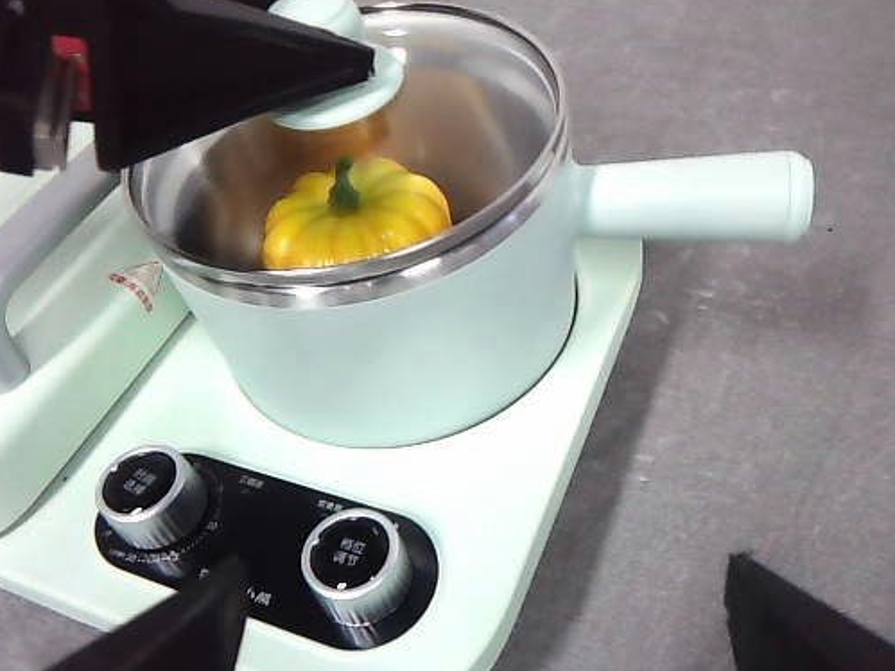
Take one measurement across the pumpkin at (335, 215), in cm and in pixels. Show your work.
Real span ≈ 7.3 cm
Opposite edges: (263, 233), (441, 190)
Span in the image = √((441 - 263)² + (233 - 190)²) = 183 px
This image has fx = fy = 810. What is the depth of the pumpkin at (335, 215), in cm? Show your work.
Distance from the camera = focal length × real span / span in the image = 810 × 7.3 / 183 = 32.3 cm
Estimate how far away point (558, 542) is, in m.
0.335
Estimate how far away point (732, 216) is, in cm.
28.6
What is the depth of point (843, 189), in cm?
44.6
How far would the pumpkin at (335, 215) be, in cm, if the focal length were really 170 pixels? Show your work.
Distance from the camera = focal length × real span / span in the image = 170 × 7.3 / 183 = 6.8 cm
